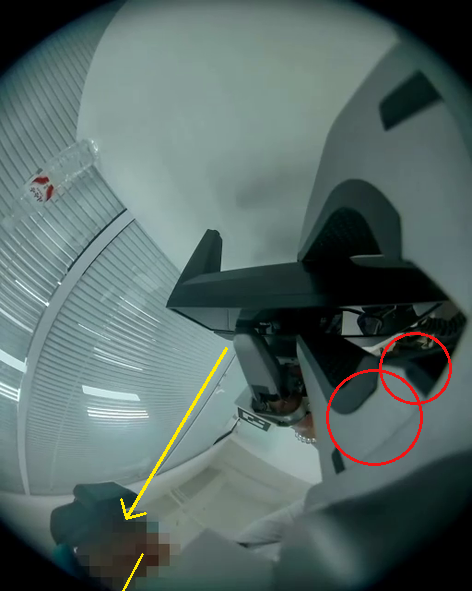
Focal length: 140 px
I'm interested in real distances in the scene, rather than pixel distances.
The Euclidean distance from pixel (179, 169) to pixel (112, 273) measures 37.6 cm.
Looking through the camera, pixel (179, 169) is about 14.1 cm away.
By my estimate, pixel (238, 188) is 13.3 cm from the camera.
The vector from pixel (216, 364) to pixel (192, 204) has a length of 97.4 cm.
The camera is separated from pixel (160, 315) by 51.7 cm.
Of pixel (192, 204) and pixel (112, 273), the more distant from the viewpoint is pixel (112, 273).
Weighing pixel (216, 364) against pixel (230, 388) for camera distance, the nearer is pixel (216, 364).
